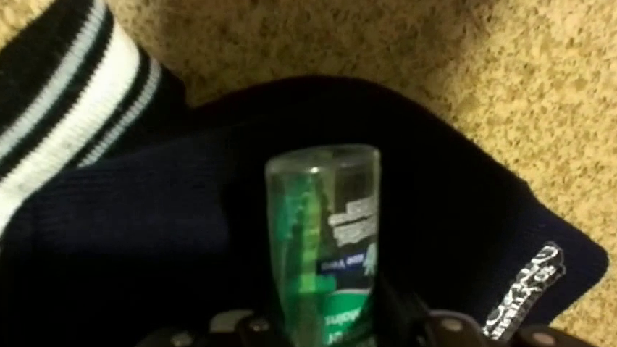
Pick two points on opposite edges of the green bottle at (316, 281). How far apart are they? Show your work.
True size: about 2.8 cm
Edge pixels: (274, 281), (374, 281)
Size in pixels = 374 - 274 = 100 px
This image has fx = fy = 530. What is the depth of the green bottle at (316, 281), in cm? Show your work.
Distance = focal length * true size / size in pixels = 530 * 2.8 / 100 = 14.8 cm
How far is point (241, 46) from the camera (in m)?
0.217
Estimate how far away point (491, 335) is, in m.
0.270
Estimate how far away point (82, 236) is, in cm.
17.8
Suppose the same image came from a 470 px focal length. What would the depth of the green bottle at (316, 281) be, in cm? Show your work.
Distance = focal length * true size / size in pixels = 470 * 2.8 / 100 = 13.2 cm
